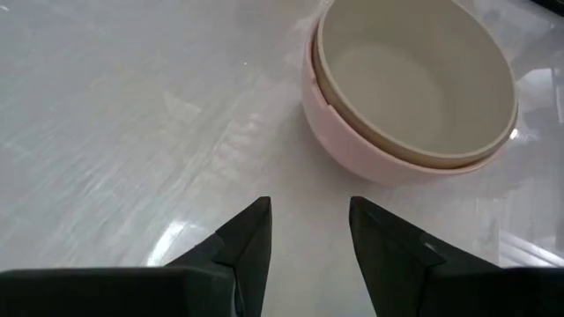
You point straight at the grey-beige bowl @ x=414, y=79 after moving 121 millimeters to the right and 35 millimeters up.
The side-to-side move that centers the gripper on the salmon-pink bowl @ x=353, y=151 is 42 millimeters to the right.
The remaining forward travel before the fingers are even with the grey-beige bowl @ x=414, y=79 is 203 millimeters.
Looking through the camera, the salmon-pink bowl @ x=353, y=151 is about 219 millimeters away.
